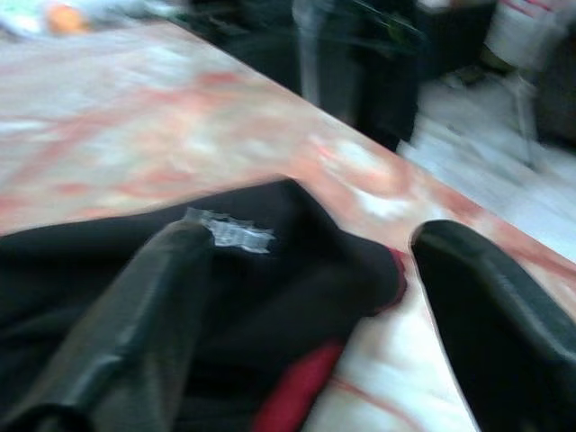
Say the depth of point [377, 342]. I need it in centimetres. 17.5
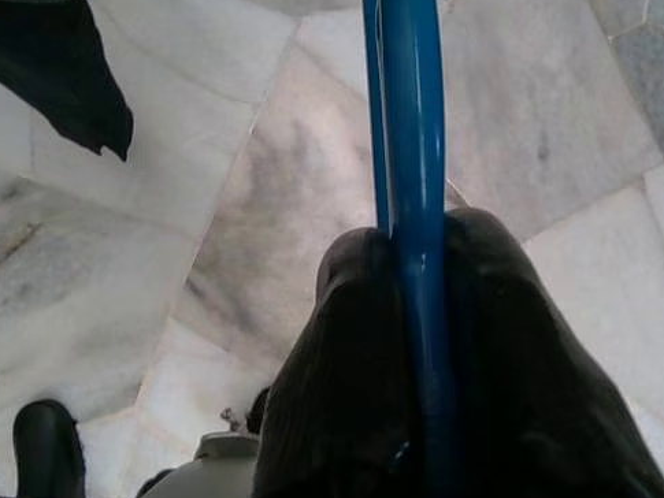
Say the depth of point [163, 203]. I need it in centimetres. 67.3
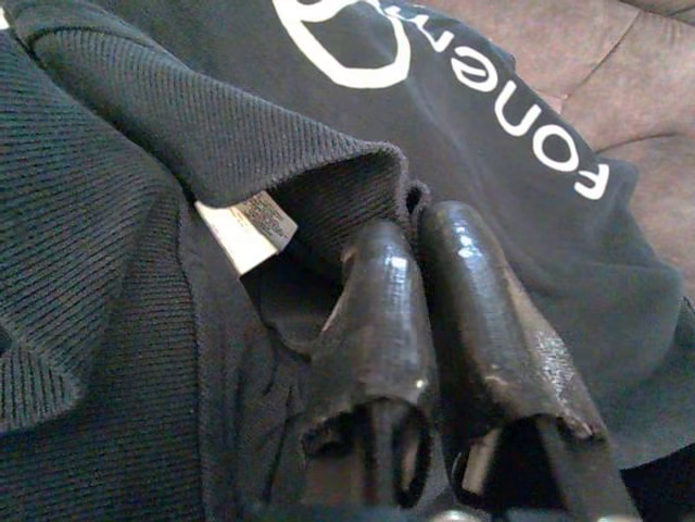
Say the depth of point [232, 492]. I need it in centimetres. 7.6
